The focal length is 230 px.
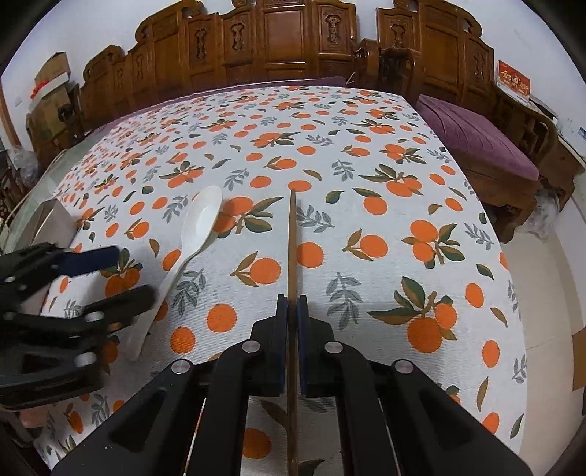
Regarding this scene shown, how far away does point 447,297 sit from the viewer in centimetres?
13.2

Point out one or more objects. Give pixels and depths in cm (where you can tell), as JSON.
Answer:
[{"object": "purple-cushioned bench", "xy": [476, 139]}, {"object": "brown chopstick", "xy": [292, 242], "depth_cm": 15.8}]

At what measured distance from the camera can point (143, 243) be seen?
18.0 cm

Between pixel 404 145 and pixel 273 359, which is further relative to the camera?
pixel 404 145

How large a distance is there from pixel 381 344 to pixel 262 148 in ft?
0.798

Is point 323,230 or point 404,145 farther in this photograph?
point 404,145

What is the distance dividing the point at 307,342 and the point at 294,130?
0.281 metres

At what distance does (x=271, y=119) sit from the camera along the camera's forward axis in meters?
0.312

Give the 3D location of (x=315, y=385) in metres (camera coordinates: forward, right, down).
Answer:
(0.066, 0.008, 0.047)

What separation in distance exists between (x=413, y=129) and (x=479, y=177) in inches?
19.43

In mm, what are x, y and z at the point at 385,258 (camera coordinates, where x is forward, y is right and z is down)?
(155, 69, 8)

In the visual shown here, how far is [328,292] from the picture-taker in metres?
0.144

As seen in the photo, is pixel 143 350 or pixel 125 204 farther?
pixel 125 204

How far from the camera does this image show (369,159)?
23.1 centimetres

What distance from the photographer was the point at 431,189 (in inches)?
7.81

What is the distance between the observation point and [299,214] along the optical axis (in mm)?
186

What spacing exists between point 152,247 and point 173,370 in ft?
0.490

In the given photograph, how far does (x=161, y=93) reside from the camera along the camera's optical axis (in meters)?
0.971
